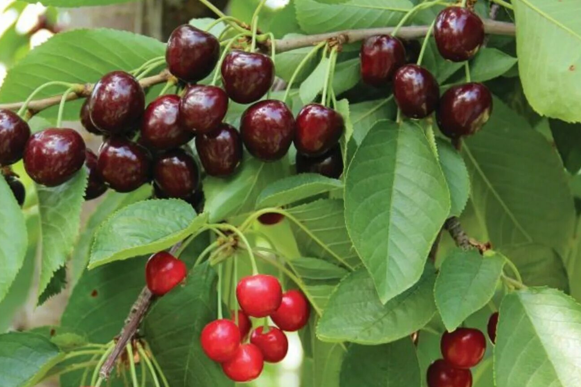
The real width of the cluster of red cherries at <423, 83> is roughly 0.05 metres.
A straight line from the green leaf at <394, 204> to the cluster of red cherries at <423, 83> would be 0.06 metres long.
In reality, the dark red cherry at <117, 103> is 0.02 metres wide.
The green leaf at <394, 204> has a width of 0.04 metres.
